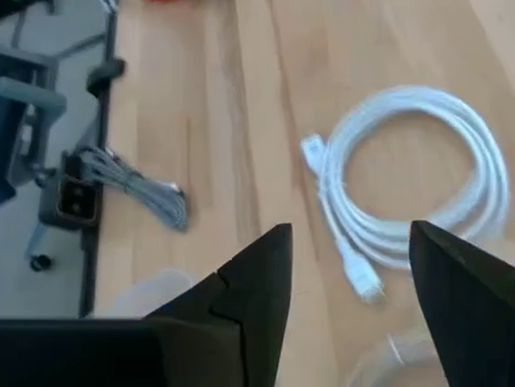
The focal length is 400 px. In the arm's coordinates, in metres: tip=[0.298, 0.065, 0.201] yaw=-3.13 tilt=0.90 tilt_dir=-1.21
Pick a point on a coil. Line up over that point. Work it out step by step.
Coil: at (422, 180)
Going straight down, the gripper lands at: (440, 315)
Offset right in the picture ≈ 0.001 m
Offset up in the picture ≈ 0.103 m
Picture right, in the arm's axes = (cos(yaw), sin(yaw)) = (cos(-3.13), sin(-3.13)) = (-1.000, -0.012)
Picture up, in the arm's axes = (-sin(yaw), cos(yaw)) = (0.012, -1.000)
Move = offset right * picture right + offset up * picture up = 0.001 * (-1.000, -0.012) + 0.103 * (0.012, -1.000) = (0.000, -0.103) m
Goal = tip + move = (0.298, 0.065) + (0.000, -0.103) = (0.298, -0.038) m
Length of the move = sqrt(0.000^2 + (-0.103)^2) = 0.103 m
Lined up to begin with (within 0.02 m)? 0.103 >= 0.02, so no
